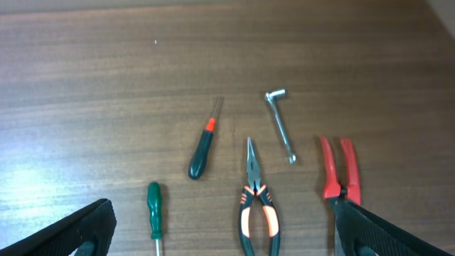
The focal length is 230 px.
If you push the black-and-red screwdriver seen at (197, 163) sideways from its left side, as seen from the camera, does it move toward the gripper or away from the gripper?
toward the gripper
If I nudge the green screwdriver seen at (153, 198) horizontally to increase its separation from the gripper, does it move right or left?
left
